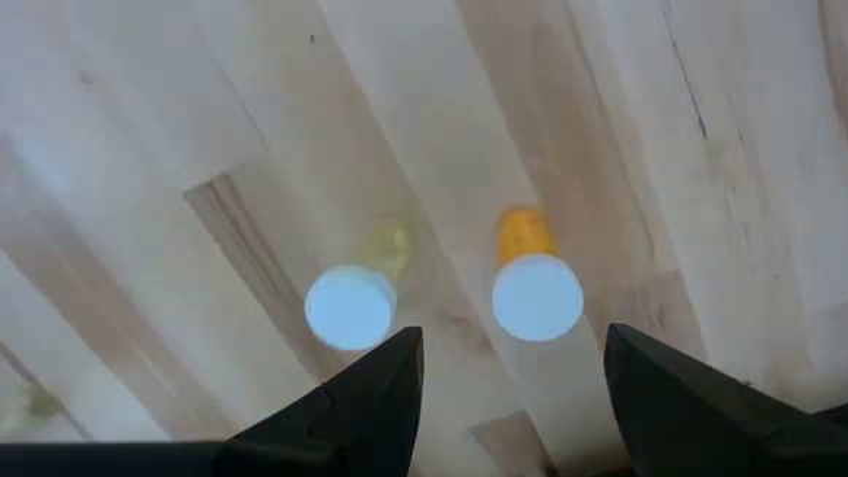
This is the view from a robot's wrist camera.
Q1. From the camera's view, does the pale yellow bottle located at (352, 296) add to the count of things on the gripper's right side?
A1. No.

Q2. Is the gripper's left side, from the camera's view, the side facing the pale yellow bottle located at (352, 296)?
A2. Yes.

